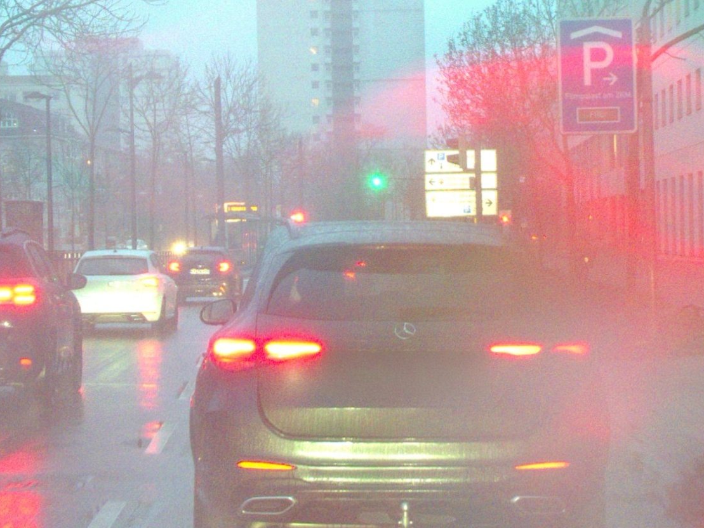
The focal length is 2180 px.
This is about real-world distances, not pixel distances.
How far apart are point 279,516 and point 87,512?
76cm

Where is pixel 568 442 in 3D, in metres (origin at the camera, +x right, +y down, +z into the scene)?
(0.87, 0.71, 8.76)

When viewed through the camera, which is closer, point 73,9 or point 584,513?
point 584,513

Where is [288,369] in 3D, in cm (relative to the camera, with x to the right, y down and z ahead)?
(-26, 43, 886)

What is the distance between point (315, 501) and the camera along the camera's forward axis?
345 inches

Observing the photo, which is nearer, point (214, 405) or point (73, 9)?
point (214, 405)

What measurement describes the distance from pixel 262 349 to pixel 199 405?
0.34 m

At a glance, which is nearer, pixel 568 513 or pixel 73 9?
pixel 568 513

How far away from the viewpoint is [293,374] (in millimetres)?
8820

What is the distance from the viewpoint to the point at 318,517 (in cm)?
881

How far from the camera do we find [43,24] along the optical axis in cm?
4576

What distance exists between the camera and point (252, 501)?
8778mm

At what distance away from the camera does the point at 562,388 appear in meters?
8.82

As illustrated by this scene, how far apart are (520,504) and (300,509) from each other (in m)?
0.89

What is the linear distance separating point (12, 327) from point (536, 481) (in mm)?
10953

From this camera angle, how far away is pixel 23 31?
45.5m

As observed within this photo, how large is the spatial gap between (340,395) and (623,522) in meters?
1.25

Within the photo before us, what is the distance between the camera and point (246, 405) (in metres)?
8.78

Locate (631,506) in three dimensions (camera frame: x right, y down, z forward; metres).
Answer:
(1.13, 0.97, 8.74)

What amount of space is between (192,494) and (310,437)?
52cm

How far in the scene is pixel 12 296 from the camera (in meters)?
19.0
